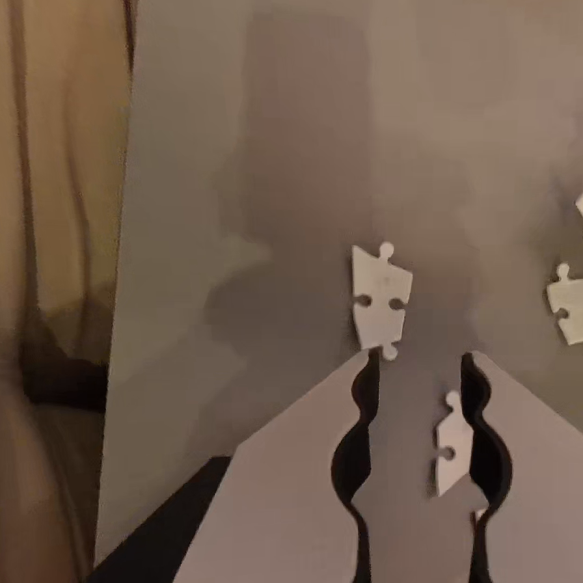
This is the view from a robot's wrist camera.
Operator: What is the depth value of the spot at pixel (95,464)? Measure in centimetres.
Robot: Approx. 23 cm
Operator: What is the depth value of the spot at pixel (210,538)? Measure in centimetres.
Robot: Approx. 8 cm
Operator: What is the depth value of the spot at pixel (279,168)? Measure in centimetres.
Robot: Approx. 23 cm
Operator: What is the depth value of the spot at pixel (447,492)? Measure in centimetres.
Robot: Approx. 18 cm
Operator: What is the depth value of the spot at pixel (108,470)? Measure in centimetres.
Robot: Approx. 18 cm
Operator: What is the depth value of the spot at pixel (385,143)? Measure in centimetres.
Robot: Approx. 23 cm
